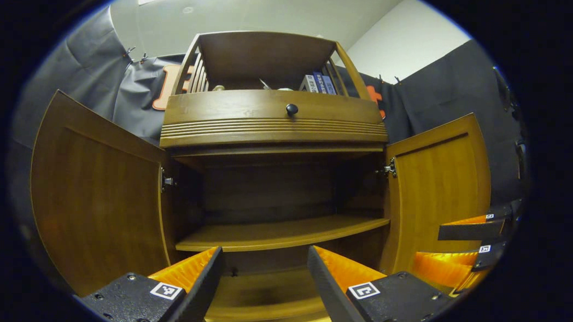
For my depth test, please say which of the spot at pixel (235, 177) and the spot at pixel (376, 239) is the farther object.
It would be the spot at pixel (235, 177).

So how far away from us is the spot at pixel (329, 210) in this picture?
Approximately 0.65 m.

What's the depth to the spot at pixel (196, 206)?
Depth: 0.44 m.

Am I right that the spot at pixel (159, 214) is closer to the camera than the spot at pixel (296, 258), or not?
yes

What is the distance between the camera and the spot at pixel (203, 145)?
Depth: 0.30 m.

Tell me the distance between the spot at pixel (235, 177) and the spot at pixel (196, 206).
Around 0.19 m.

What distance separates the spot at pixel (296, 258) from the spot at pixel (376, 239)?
Looks like 0.34 m.

